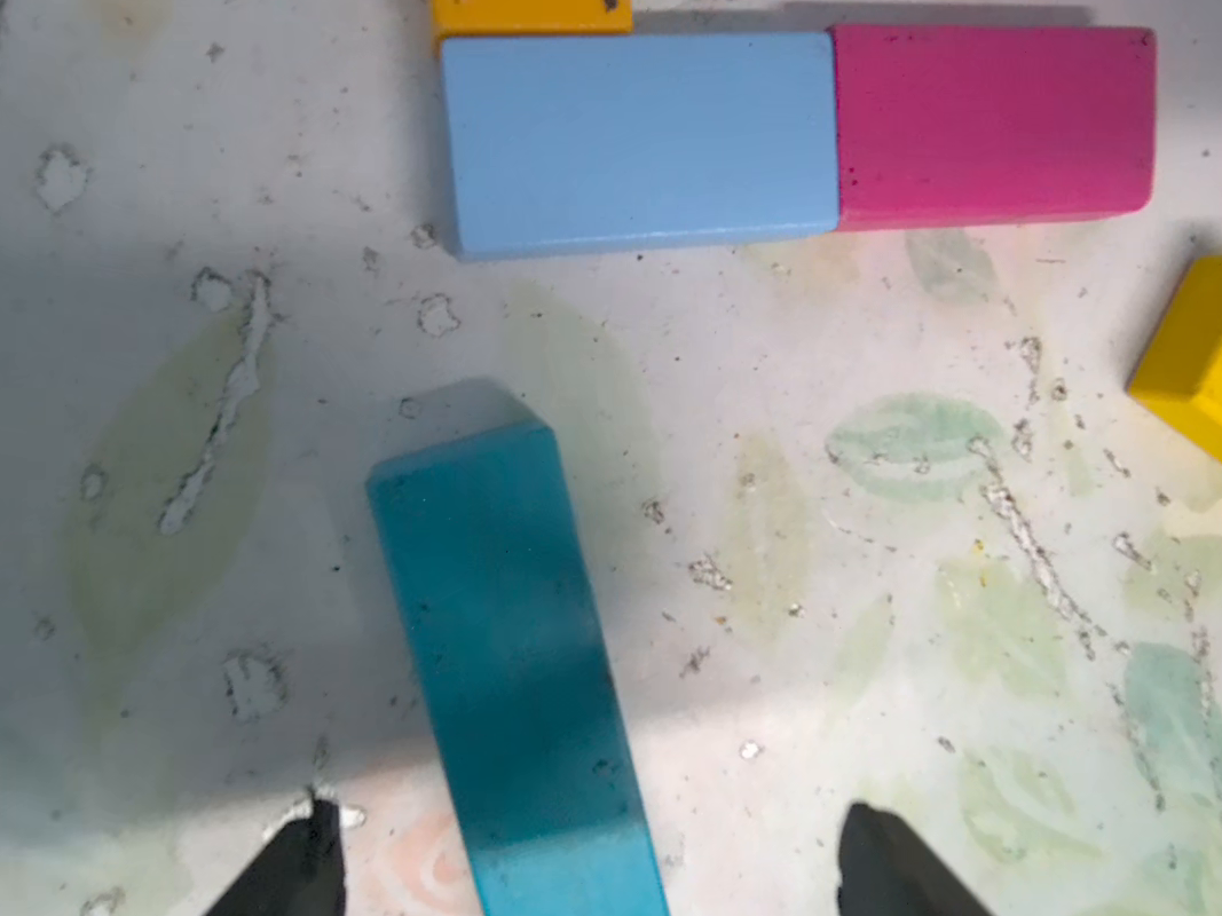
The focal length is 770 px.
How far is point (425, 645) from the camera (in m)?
0.115
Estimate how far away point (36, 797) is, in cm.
11.7
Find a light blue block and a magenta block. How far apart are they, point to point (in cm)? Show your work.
Light blue block: pixel (617, 139), depth: about 11.1 cm
Magenta block: pixel (992, 125), depth: about 12.3 cm
Difference across the image: about 6.1 cm
Depth difference = 12.3 - 11.1 = 1.2 cm
Straight-line distance = sqrt(difference across the image^2 + depth difference^2) = sqrt(6.1^2 + 1.2^2) = 6.2 cm
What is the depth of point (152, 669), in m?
0.119
